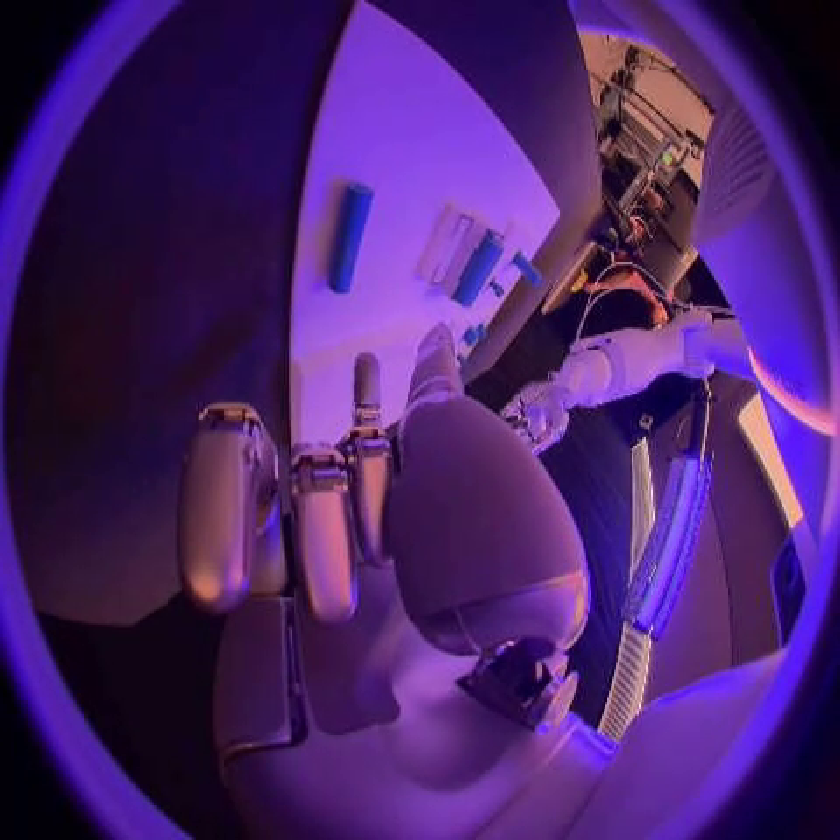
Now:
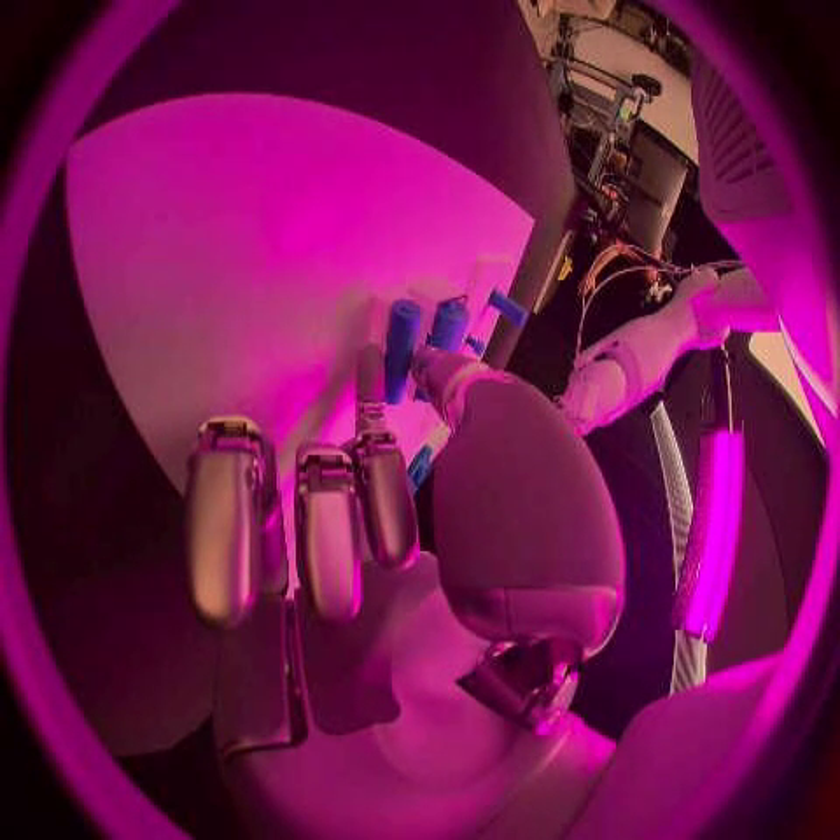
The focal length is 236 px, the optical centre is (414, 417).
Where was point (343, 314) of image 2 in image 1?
[429, 202]
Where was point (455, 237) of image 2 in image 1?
[502, 192]
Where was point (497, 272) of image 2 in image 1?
[524, 239]
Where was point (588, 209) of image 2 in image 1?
[611, 227]
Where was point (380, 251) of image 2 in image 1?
[459, 174]
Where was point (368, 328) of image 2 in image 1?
[437, 222]
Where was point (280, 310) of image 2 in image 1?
[402, 174]
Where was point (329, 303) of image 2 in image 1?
[425, 189]
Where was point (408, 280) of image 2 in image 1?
[467, 205]
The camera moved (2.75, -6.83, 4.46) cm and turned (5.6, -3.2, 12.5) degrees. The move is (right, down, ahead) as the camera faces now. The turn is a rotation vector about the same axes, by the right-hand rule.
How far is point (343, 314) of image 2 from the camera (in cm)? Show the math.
Match in image 1: (429, 202)
Lens distortion: too large to triangulate
Depth ≈ 10.8 cm
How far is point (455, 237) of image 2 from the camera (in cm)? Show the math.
Match in image 1: (502, 192)
Lens distortion: too large to triangulate
Depth ≈ 14.6 cm
